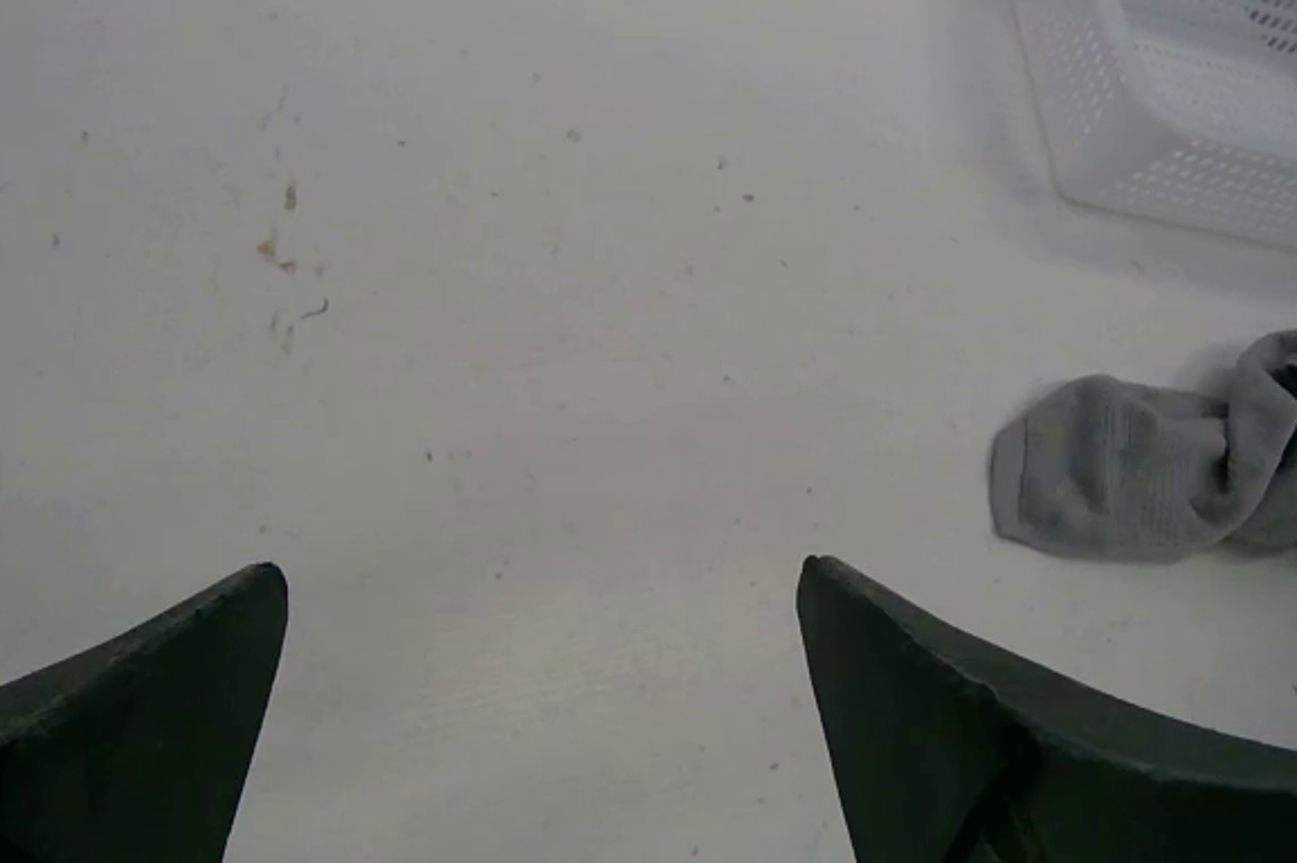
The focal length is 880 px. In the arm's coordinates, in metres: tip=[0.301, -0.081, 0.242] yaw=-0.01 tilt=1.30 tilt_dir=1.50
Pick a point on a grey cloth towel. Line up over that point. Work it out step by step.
Grey cloth towel: pixel (1113, 470)
Where the gripper would land: (443, 732)
Error right in the image ~ 0.333 m
Error up in the image ~ 0.133 m
Image right, in the arm's axes = (cos(yaw), sin(yaw)) = (cos(-0.01), sin(-0.01)) = (1.000, -0.010)
Image up, in the arm's axes = (-sin(yaw), cos(yaw)) = (0.010, 1.000)
Move = error right * image right + error up * image up = 0.333 * (1.000, -0.010) + 0.133 * (0.010, 1.000) = (0.334, 0.130) m
Target = tip + move = (0.301, -0.081) + (0.334, 0.130) = (0.635, 0.049) m
Length of the move = sqrt(0.334**2 + 0.130**2) = 0.358 m
Lined up before the move (within 0.02 m)? 0.358 >= 0.02, so no
